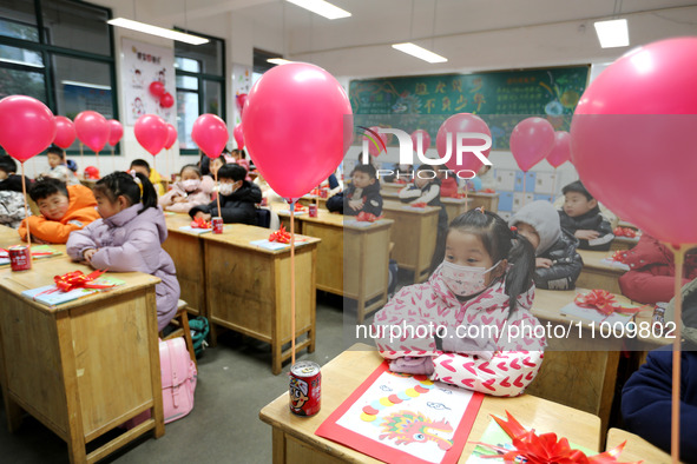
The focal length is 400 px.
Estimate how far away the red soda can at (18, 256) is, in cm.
191.4
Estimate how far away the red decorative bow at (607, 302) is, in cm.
106.2
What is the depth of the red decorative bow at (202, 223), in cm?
302.3
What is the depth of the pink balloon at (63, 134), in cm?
496.1
